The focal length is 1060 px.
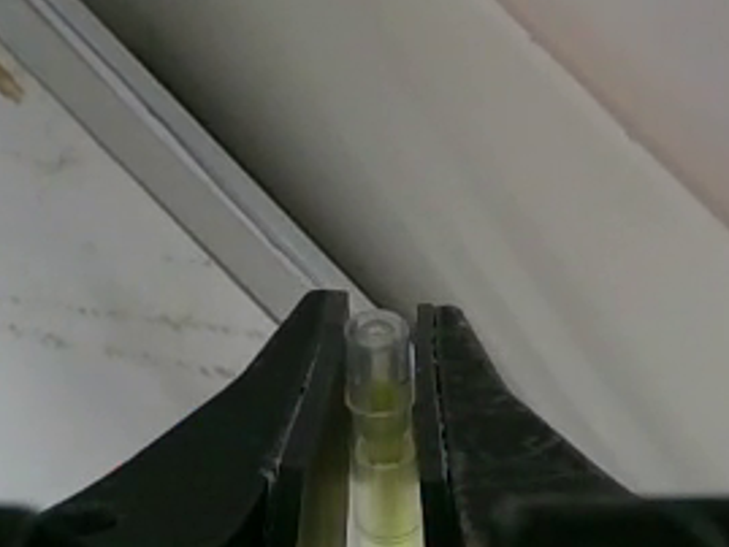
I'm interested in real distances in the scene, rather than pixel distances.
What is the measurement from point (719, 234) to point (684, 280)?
2.8cm

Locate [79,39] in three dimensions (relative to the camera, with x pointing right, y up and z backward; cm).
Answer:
(-11.8, 9.8, -44.3)

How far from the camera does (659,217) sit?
0.350 m

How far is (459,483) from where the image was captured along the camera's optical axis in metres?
0.083

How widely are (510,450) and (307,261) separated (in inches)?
15.09

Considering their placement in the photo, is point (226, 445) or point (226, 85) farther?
point (226, 85)

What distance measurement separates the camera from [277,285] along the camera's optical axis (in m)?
0.454

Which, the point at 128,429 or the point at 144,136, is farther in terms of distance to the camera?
the point at 144,136

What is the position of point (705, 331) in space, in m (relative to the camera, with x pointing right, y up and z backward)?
(0.121, -0.020, -0.371)

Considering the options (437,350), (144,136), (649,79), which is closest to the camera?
(437,350)

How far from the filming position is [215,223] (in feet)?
1.464

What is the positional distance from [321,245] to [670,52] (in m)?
0.229

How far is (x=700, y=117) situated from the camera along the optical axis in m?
0.326

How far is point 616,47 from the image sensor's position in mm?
330

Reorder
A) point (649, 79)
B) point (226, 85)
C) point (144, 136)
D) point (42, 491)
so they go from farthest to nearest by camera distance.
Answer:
point (226, 85) → point (144, 136) → point (42, 491) → point (649, 79)

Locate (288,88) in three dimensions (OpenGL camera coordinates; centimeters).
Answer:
(-3.2, 7.9, -44.7)

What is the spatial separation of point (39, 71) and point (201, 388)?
141 mm

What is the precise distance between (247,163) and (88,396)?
0.510 feet

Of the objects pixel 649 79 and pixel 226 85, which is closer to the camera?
pixel 649 79

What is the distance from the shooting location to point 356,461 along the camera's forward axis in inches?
5.34

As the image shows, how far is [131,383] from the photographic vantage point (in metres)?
0.404

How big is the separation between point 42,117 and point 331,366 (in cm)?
32.3

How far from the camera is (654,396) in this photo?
0.415 metres
